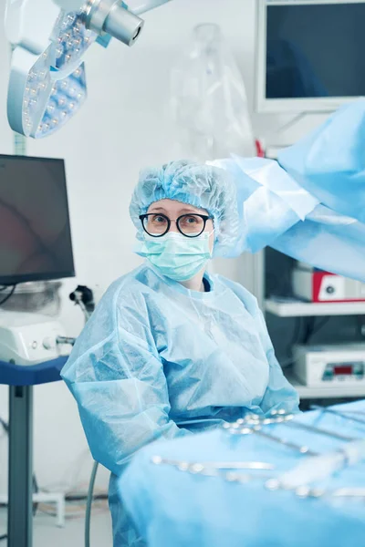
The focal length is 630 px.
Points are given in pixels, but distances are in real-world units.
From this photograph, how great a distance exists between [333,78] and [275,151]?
456 mm

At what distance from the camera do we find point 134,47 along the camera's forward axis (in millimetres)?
2699

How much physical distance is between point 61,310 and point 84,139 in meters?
0.74

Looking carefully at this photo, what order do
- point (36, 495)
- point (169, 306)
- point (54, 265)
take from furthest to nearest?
point (36, 495), point (54, 265), point (169, 306)

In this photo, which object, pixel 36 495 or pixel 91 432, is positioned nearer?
pixel 91 432

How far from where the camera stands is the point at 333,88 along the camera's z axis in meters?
2.51

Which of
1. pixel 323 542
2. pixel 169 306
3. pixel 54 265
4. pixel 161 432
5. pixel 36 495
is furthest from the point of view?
pixel 36 495

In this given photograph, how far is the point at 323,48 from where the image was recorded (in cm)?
249

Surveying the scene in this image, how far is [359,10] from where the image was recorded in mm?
2477

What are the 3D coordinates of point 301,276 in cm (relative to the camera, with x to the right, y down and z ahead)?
(47, 1, 251)

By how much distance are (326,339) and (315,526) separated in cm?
238

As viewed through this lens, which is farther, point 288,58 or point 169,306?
point 288,58

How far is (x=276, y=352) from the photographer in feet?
9.27

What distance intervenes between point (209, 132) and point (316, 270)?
2.22 feet

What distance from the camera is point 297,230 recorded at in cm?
141

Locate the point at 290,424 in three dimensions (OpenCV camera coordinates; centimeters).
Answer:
(13, 18, 76)

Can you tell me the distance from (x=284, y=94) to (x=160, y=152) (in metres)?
0.58

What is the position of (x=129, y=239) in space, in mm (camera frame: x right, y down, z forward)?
(-230, -148, 2730)

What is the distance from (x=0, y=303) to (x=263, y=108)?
1.23m

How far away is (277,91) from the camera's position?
2.47 meters

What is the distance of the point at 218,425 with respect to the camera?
51.3 inches

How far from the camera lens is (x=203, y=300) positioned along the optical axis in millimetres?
1487
